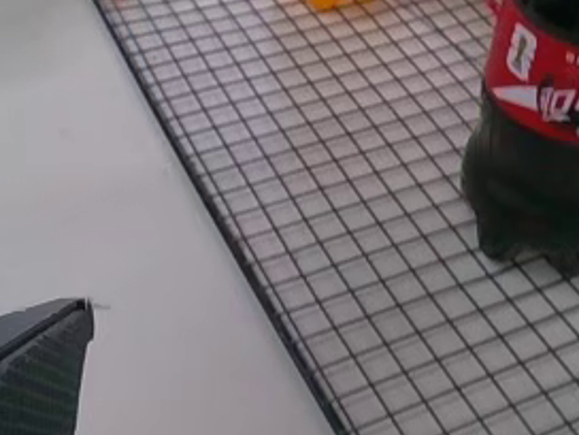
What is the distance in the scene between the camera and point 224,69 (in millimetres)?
381

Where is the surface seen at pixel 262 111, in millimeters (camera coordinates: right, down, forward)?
(-11, -44, 360)

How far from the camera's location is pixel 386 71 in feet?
1.250

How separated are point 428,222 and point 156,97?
0.131m

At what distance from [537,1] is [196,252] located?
0.140 meters

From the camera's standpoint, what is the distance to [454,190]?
326 mm

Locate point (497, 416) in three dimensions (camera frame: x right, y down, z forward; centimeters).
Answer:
(6.4, 6.2, 25.5)

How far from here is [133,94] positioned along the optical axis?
0.366 meters

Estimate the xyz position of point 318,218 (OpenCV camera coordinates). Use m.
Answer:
(0.011, 0.001, 0.314)

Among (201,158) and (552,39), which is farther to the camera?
(201,158)

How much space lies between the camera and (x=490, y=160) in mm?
280

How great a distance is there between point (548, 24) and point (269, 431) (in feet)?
0.474

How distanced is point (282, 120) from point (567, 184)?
12.8 cm

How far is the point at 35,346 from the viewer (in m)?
0.084

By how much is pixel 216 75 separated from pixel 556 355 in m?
0.187

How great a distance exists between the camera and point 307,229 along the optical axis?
0.310m

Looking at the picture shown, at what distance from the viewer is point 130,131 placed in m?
0.348

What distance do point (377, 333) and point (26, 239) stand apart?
5.15 inches

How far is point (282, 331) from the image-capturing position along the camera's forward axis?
27.5 centimetres
